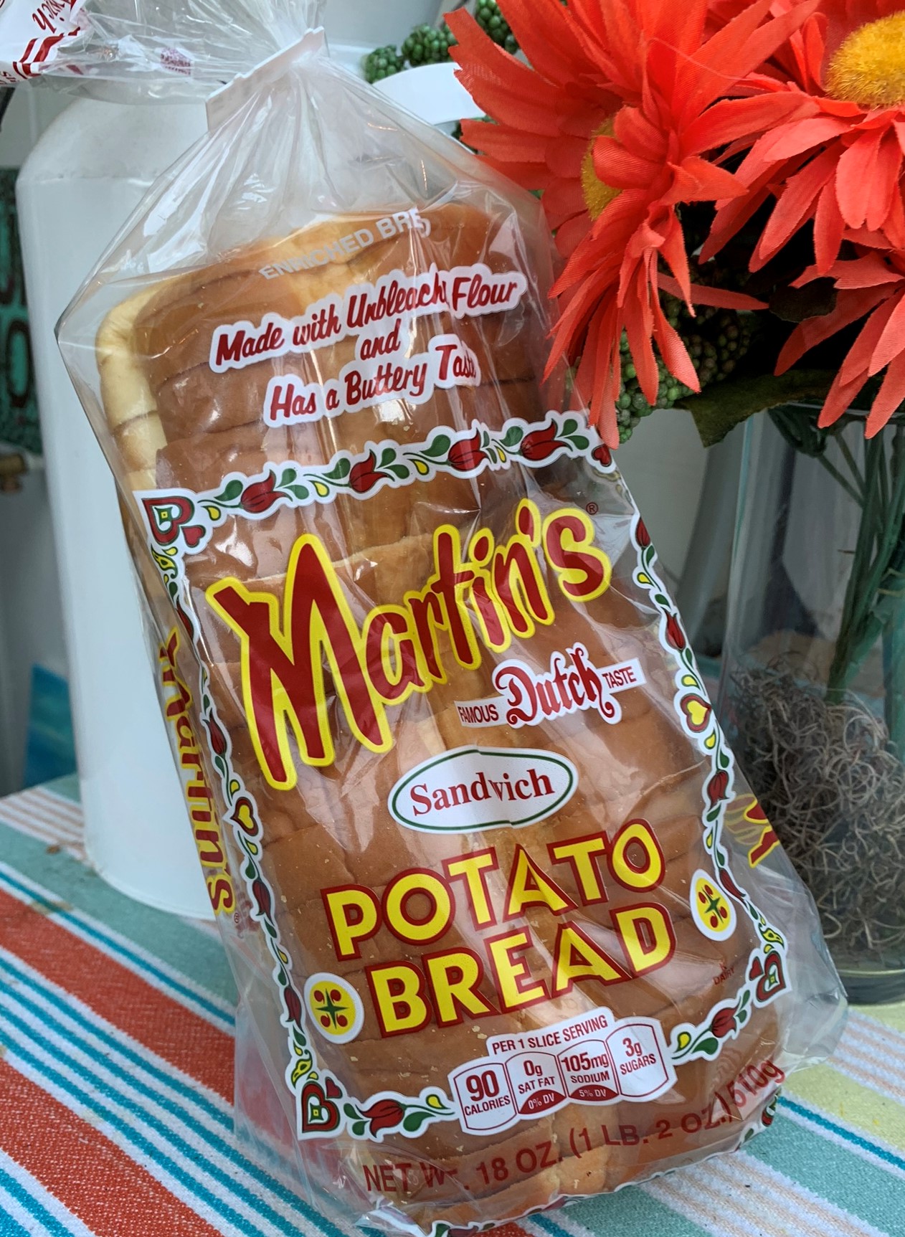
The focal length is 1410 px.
What's the distance to the white ceramic canister from the camera position (mm)?
=> around 463 mm
I'd like to know the distance between the white ceramic canister near <79, 476> and the yellow flower center near <592, 179>. Measure in mm.
=> around 212 mm
which is nearer, the surface at <893, 1004> or the green leaf near <751, 400>
=> the green leaf near <751, 400>
What depth would a depth sensor at the camera report for the yellow flower center near <592, 179> (mm)?
=> around 332 mm
Can you tell how far the printed nutrition facts panel is from the camera (mm)?
=> around 343 mm
Camera distance of the surface at <104, 23> (mm)?
=> around 371 mm
How far off is the green leaf near <751, 400> from the printed nutrition facts panel near <563, 1071> (mm)?
=> around 174 mm
How far away does the surface at <793, 122> sit from the point where this was shot (mm)?
=> around 301 mm
